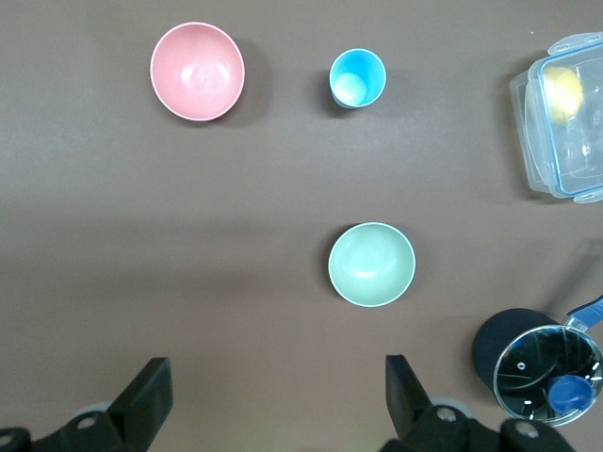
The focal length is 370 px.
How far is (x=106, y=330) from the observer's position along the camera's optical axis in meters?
0.635

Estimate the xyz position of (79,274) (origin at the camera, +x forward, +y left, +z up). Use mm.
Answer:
(618, 383, -80)

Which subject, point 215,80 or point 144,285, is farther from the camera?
point 144,285

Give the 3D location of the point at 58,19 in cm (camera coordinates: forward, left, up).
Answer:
(55.3, 37.5, 31.9)

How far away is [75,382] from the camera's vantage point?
25.56 inches

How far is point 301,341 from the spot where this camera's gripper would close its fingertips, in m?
0.496

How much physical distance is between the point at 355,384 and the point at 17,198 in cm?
65.9

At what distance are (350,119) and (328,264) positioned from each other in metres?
0.233

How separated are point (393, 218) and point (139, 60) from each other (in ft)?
1.557

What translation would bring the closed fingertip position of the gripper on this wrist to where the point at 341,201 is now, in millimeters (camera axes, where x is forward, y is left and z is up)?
(437, -73, 102)

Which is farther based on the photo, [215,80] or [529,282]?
[529,282]

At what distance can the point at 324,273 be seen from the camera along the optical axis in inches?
24.40

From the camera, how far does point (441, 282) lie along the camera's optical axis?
622 millimetres

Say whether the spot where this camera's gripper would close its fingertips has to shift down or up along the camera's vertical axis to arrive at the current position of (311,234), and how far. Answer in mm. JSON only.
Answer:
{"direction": "up", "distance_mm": 47}

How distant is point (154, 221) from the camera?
60.4 centimetres

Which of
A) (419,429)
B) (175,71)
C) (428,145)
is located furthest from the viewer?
(428,145)

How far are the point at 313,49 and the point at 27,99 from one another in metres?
0.458

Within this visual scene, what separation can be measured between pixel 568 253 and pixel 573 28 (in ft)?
1.169

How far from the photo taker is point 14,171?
59.0 centimetres

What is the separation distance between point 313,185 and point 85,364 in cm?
51.5

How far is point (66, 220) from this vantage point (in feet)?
1.979

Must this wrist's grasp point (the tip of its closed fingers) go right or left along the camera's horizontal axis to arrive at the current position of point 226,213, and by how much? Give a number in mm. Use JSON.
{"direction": "left", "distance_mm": 117}

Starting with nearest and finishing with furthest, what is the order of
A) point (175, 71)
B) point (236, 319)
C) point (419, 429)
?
point (419, 429), point (175, 71), point (236, 319)

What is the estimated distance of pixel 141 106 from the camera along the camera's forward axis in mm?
574

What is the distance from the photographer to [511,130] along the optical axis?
0.580 metres

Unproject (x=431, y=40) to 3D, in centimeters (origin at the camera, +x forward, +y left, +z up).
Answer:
(55.8, -19.8, 28.8)
